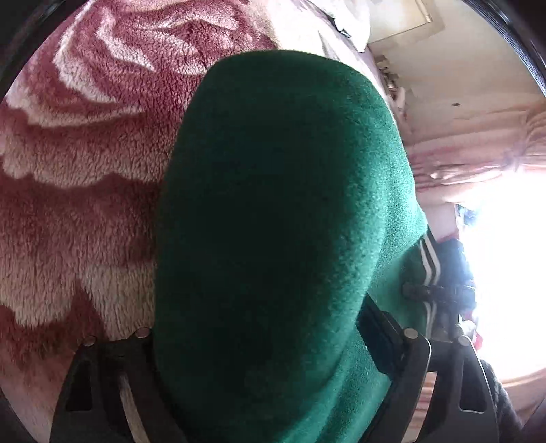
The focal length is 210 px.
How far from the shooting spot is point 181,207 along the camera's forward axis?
0.224ft

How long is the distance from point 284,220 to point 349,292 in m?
0.034

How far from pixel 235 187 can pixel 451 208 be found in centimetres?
152.5

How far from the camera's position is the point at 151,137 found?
3.75 inches

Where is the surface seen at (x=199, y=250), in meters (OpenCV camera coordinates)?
(-0.025, 0.006, 0.065)

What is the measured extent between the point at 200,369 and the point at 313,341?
0.137 feet

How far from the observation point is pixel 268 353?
6.1 cm

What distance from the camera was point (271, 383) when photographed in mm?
59

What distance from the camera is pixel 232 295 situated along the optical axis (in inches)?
2.46

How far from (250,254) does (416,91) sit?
1743mm

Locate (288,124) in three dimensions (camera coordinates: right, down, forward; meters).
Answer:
(0.004, -0.034, 0.059)

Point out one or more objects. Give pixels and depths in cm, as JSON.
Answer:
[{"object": "dark green fleece garment", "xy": [279, 221], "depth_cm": 6.1}]

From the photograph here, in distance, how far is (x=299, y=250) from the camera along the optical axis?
0.061 meters

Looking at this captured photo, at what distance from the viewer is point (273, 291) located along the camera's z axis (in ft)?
0.202

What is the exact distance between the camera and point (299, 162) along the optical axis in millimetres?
60

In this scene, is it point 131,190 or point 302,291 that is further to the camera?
point 131,190

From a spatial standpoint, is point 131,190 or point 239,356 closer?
point 239,356

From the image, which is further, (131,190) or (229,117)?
(131,190)
